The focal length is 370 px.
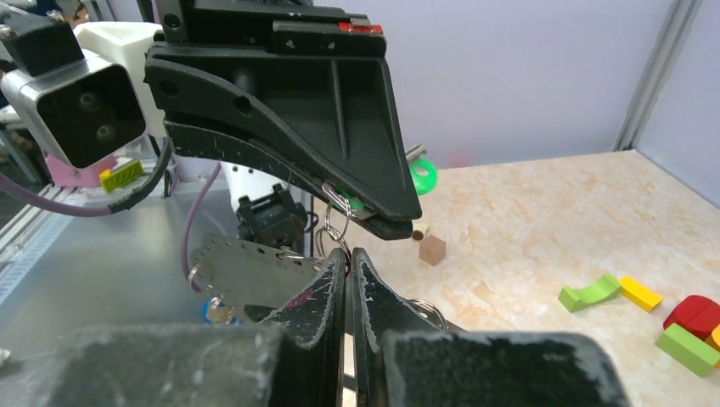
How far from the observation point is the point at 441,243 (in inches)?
22.09

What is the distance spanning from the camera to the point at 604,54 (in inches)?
28.48

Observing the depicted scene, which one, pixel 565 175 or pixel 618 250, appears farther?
pixel 565 175

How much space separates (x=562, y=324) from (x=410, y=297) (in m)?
0.199

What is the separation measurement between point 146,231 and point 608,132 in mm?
999

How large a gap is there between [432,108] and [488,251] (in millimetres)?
327

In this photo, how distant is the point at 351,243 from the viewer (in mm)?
618

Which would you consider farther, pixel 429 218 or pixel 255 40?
pixel 429 218

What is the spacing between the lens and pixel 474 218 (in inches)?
25.56

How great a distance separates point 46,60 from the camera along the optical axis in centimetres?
14.6

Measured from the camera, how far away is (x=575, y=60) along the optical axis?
0.723 metres

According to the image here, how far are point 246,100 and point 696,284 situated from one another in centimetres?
65.0

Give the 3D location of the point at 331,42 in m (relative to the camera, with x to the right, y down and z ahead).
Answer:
(-0.012, -0.070, 0.157)

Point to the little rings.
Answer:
(335,222)

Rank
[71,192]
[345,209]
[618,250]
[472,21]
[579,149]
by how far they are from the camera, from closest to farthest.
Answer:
[345,209] < [618,250] < [472,21] < [71,192] < [579,149]

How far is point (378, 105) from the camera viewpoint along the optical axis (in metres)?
0.165

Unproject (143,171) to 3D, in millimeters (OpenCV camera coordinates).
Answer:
(-495, -78, 832)

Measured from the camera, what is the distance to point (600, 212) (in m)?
0.643
